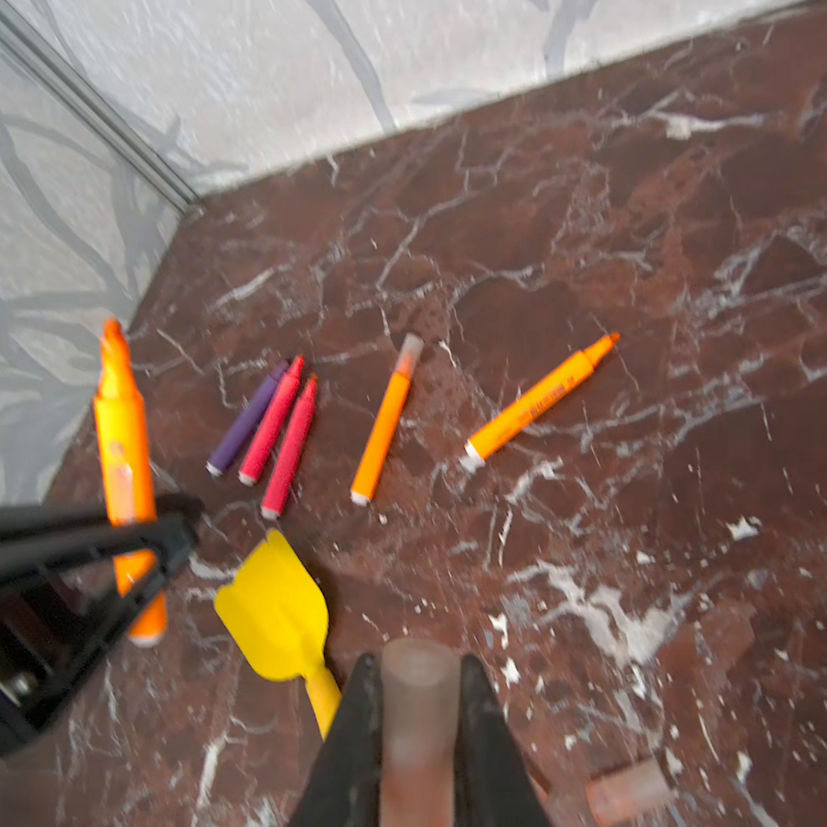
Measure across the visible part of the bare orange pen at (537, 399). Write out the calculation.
Physical size ≈ 12.5 cm
Endpoints: (468, 457), (618, 334)
Size in pixels = √((618 − 468)² + (457 − 334)²) = 194 px
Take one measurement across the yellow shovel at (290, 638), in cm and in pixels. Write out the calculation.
Physical size ≈ 6.4 cm
Endpoints: (251, 665), (327, 613)
Size in pixels = √((327 − 251)² + (665 − 613)²) = 92 px
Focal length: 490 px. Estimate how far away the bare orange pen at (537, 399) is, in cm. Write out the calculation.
Distance = focal length × physical size / size in pixels = 490 × 12.5 / 194 = 31.6 cm
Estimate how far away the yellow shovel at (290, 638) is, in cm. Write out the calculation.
Distance = focal length × physical size / size in pixels = 490 × 6.4 / 92 = 34.1 cm
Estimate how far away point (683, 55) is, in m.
0.408
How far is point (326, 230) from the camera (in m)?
0.546
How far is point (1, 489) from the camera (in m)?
0.602
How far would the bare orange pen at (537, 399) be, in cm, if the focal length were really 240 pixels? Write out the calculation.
Distance = focal length × physical size / size in pixels = 240 × 12.5 / 194 = 15.5 cm
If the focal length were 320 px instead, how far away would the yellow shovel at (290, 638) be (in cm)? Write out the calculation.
Distance = focal length × physical size / size in pixels = 320 × 6.4 / 92 = 22.3 cm
